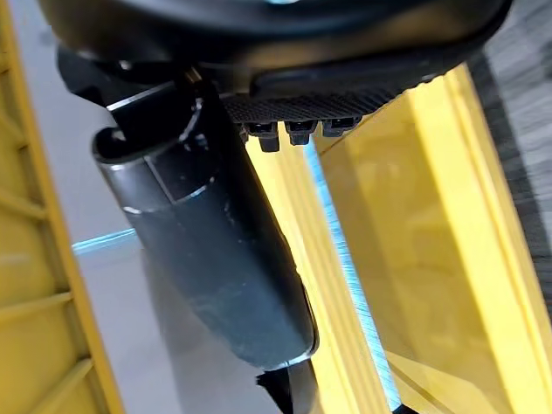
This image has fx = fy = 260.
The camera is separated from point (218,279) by 7.1 cm.
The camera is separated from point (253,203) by 6.8 cm.
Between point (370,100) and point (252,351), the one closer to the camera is point (370,100).
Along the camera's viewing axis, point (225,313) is 7.8 cm out.
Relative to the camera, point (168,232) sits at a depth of 6.2 cm.
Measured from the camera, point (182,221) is 6.1 cm away.
